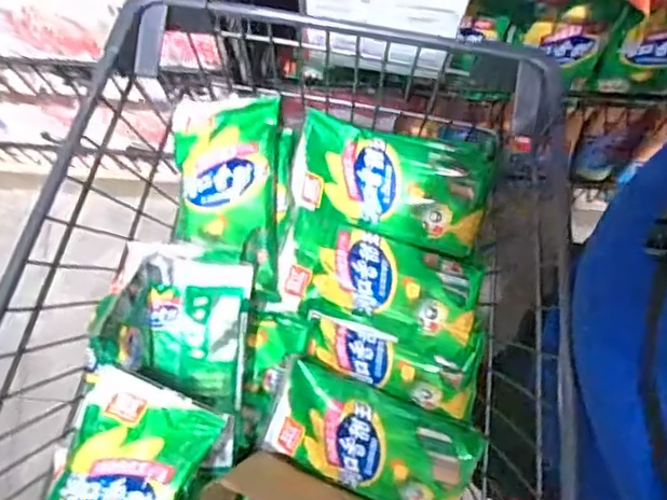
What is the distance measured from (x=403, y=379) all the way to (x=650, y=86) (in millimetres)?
485

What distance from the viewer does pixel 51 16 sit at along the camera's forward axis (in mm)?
713

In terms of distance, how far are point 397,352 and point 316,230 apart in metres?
0.144

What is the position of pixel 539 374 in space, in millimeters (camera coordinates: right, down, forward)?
(149, 90, 490)

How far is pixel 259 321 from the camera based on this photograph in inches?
25.89

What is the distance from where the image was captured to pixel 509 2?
73.9 cm

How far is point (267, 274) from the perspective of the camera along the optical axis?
636 millimetres

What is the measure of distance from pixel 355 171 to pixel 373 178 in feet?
0.063

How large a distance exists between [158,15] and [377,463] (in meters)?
0.435

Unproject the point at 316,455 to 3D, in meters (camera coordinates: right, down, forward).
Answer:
(-0.016, 0.195, 0.641)

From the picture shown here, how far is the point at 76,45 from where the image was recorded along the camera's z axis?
77.0cm

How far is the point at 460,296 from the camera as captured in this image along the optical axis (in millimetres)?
644

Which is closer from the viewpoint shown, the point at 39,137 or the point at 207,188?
the point at 207,188

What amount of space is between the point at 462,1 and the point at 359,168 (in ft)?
0.585

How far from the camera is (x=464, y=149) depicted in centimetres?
67.8

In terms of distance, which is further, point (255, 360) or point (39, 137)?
point (39, 137)

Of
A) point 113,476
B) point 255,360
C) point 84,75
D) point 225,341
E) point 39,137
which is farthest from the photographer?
point 39,137

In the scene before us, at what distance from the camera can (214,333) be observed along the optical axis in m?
0.608

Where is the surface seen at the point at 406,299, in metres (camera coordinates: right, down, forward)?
(0.069, 0.046, 0.640)

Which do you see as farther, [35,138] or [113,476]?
[35,138]

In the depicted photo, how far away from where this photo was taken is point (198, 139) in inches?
26.16

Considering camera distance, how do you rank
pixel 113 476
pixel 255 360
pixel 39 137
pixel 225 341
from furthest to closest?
pixel 39 137
pixel 255 360
pixel 225 341
pixel 113 476

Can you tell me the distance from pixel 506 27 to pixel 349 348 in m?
0.399
